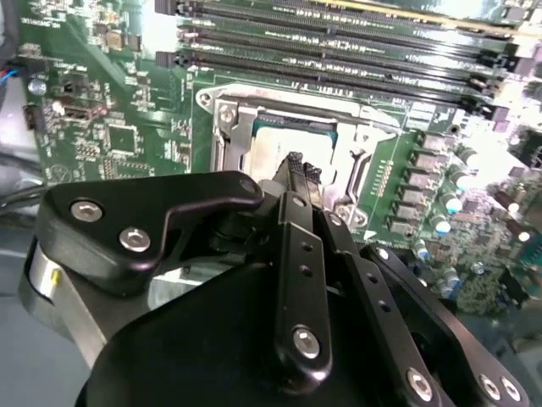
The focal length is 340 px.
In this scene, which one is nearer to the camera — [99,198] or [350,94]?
[99,198]

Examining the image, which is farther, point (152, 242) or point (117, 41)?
point (117, 41)

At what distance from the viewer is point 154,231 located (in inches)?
3.00

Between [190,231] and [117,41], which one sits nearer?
[190,231]

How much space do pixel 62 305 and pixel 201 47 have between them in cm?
12.5

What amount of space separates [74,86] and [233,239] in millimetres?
122

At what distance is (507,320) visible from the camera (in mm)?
222

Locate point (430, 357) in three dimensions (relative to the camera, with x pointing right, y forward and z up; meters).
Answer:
(0.045, 0.092, -0.043)

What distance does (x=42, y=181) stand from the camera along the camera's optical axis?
21.7 centimetres

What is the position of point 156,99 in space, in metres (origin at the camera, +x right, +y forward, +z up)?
(-0.058, 0.171, 0.052)

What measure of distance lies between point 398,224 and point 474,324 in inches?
4.13

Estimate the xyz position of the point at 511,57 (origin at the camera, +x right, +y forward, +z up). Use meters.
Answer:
(0.101, 0.138, 0.060)

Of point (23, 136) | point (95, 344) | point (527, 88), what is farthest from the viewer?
point (23, 136)

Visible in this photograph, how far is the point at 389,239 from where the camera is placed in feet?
0.667

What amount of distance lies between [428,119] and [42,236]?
0.166 m

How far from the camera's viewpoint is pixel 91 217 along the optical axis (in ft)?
0.233

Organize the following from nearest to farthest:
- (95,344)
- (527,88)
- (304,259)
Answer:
(95,344) < (304,259) < (527,88)

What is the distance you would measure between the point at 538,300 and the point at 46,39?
0.958 feet

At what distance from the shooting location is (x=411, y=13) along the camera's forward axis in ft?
0.466

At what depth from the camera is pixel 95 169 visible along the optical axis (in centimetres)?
19.4

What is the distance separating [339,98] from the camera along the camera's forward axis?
0.533ft

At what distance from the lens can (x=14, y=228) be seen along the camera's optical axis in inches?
9.45

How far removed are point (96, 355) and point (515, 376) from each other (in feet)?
0.679
